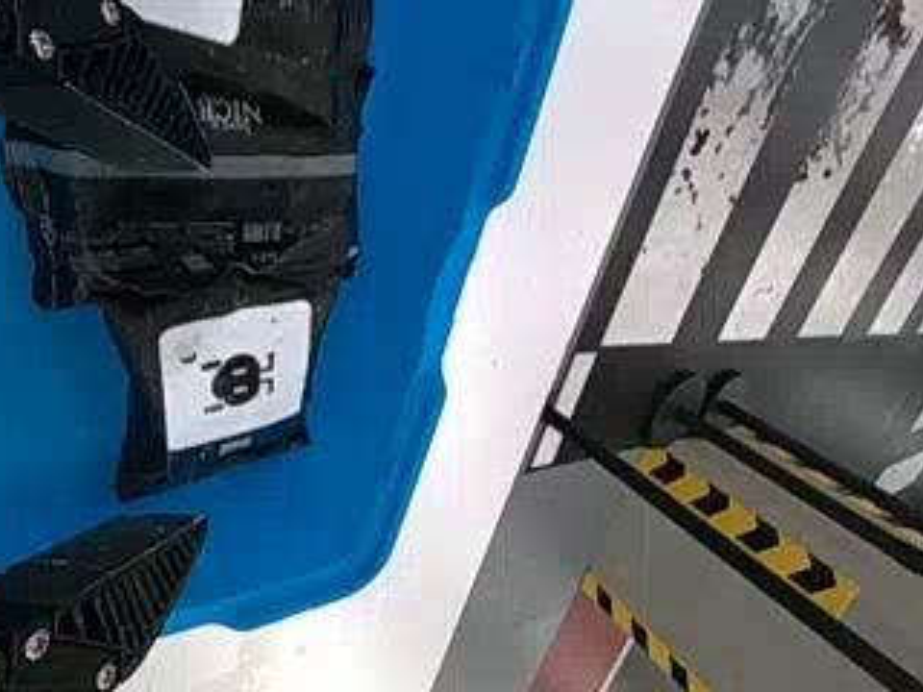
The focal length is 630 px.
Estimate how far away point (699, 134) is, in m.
1.69
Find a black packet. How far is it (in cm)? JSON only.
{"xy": [209, 252], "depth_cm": 22.2}
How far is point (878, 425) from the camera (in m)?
4.61
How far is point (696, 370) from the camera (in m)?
2.38
